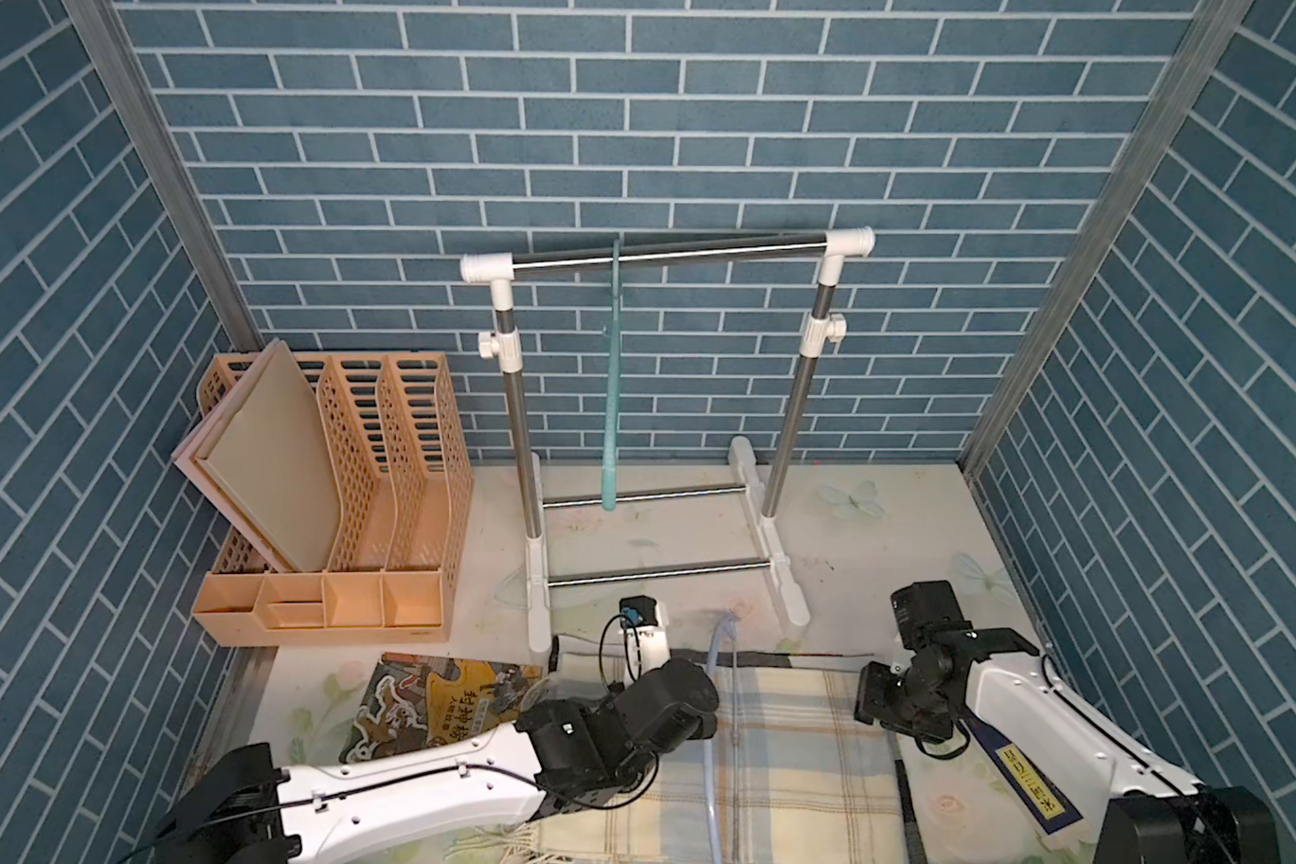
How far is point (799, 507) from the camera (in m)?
1.19
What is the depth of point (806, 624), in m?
0.99
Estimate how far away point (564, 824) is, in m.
0.82
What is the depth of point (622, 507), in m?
1.17
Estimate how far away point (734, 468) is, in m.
1.21
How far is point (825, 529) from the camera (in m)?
1.16
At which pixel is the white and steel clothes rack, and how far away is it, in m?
(581, 536), 1.139 m
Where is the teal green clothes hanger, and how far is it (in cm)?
(609, 486), 74.3 cm
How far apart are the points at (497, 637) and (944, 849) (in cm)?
63.2
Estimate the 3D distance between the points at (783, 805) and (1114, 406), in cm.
67.7
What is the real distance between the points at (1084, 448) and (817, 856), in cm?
67.6
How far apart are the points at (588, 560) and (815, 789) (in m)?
0.47
